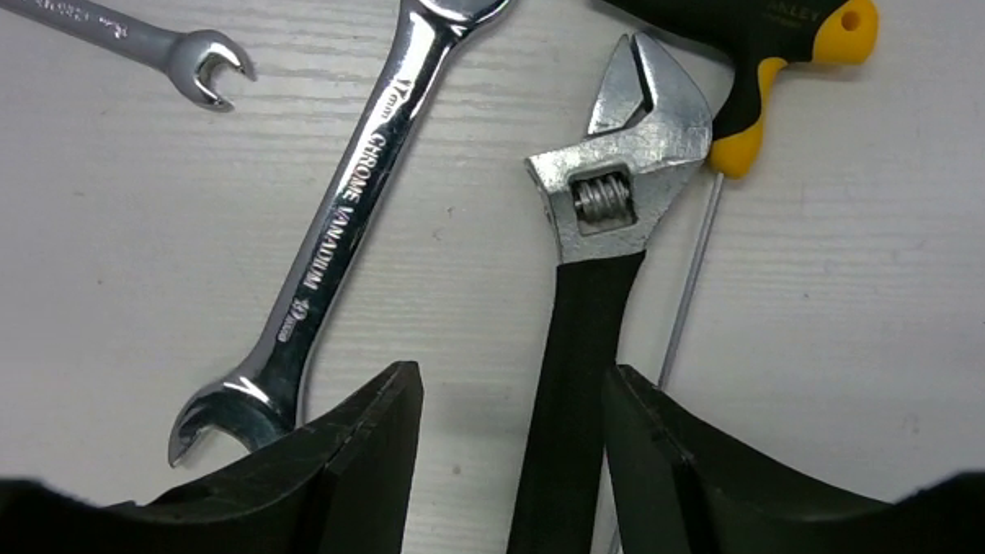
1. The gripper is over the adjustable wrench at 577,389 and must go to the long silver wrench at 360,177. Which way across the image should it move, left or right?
left
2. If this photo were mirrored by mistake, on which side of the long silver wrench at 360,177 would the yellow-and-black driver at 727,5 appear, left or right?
left
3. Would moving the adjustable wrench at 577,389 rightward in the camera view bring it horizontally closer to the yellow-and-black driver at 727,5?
yes
